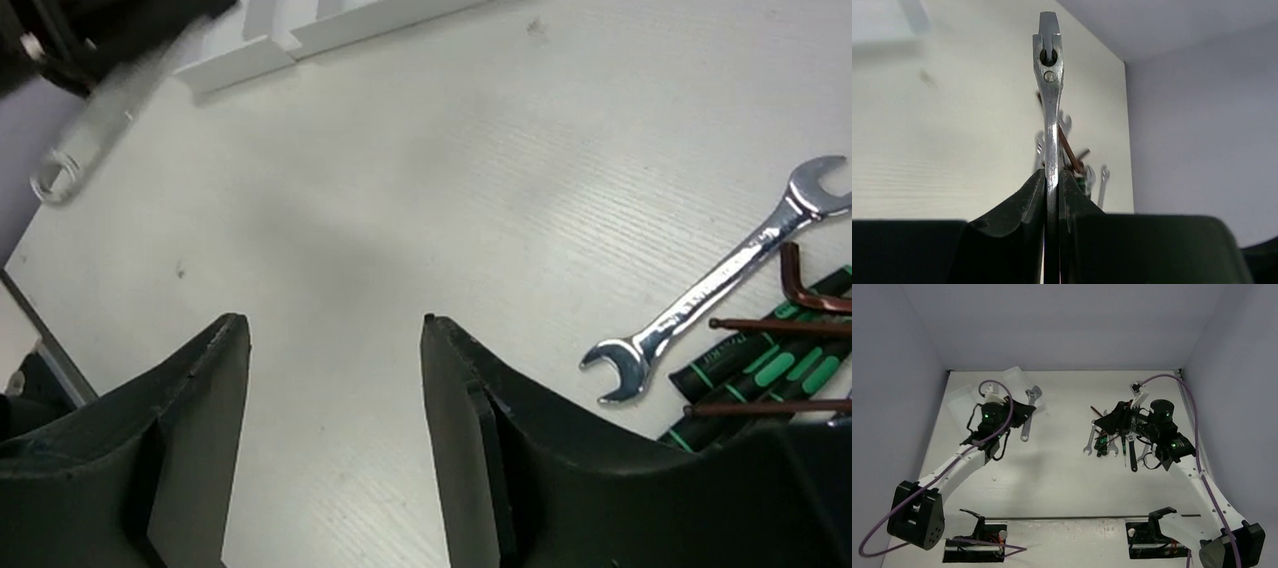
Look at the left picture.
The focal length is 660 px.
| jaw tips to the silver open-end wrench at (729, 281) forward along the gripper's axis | 12.0 cm |
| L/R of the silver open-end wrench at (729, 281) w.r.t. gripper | right |
